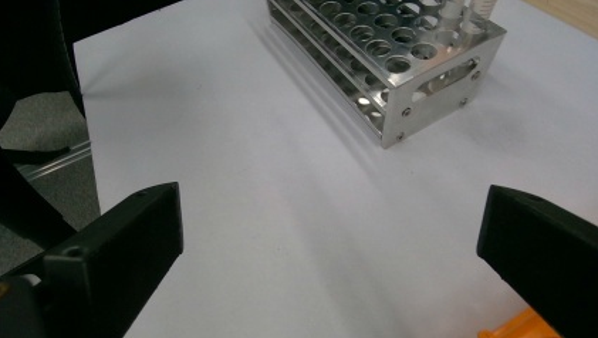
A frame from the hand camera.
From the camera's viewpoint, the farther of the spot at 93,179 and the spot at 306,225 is the spot at 93,179.
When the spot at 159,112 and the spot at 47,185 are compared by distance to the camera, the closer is the spot at 159,112.
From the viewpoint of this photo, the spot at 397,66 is 22.5 cm away.
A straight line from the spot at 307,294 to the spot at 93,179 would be 119.1 cm long.
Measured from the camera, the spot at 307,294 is 21.9 cm away.
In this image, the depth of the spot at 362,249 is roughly 23.0 cm.
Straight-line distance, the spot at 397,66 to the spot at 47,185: 137.2 cm.
